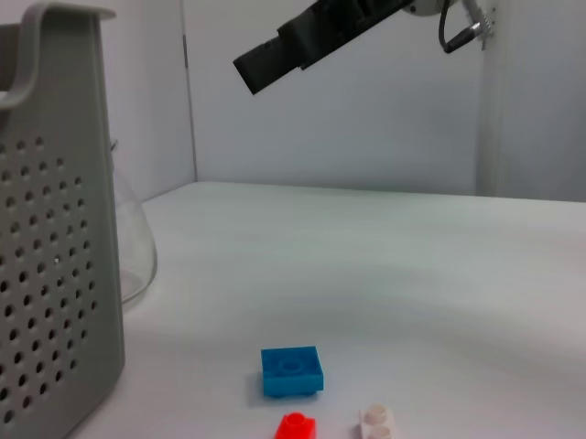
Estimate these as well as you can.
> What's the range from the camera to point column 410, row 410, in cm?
Around 28.2 cm.
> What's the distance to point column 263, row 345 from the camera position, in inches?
Around 13.8 in.
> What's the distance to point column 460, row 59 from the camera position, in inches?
Around 27.5 in.
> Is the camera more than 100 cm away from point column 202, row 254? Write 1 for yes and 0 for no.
0
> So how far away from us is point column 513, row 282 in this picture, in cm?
Around 43.4 cm.
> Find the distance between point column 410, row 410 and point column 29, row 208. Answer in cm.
Around 20.1 cm.
